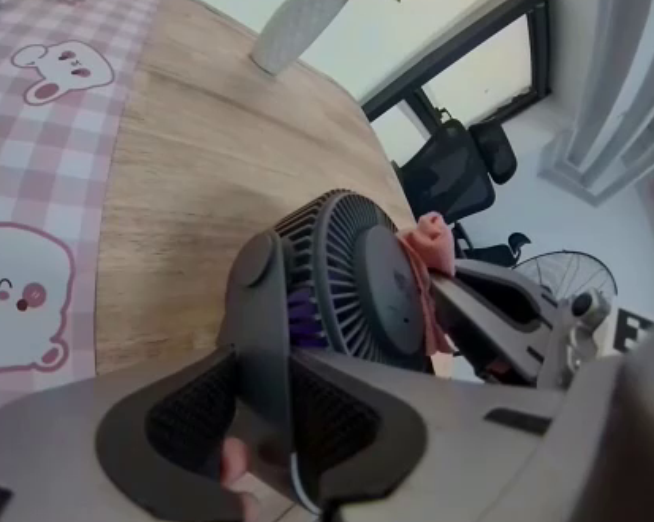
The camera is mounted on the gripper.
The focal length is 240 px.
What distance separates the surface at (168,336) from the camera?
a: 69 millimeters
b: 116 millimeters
b
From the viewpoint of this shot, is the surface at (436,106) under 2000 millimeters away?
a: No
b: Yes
b
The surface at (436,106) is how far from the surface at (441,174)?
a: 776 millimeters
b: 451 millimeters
b
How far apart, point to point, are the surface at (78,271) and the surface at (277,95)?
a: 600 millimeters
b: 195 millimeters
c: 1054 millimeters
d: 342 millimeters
d
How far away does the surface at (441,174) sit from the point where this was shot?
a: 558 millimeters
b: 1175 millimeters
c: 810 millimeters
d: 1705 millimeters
b
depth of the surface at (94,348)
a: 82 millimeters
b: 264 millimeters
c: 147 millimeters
a
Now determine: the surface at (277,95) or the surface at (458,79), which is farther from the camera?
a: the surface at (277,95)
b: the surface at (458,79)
b
